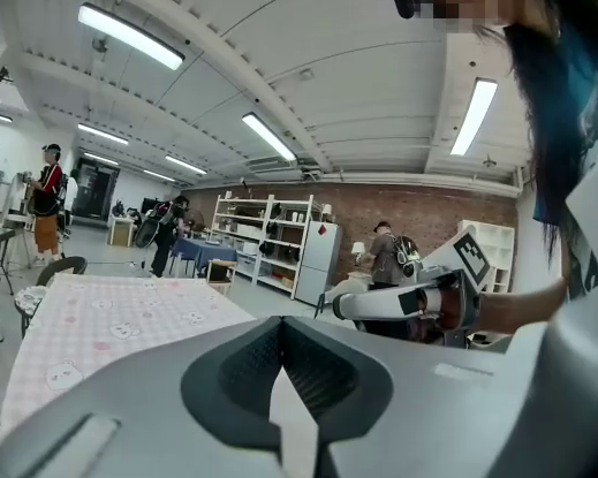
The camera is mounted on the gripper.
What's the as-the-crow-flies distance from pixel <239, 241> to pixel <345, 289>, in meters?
about 2.952m
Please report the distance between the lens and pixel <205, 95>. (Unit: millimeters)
about 1842mm
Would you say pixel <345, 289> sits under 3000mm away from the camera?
yep
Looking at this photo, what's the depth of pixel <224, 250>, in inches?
about 92.0in
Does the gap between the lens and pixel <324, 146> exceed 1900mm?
yep
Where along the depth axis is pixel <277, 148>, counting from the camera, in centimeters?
about 258.4cm
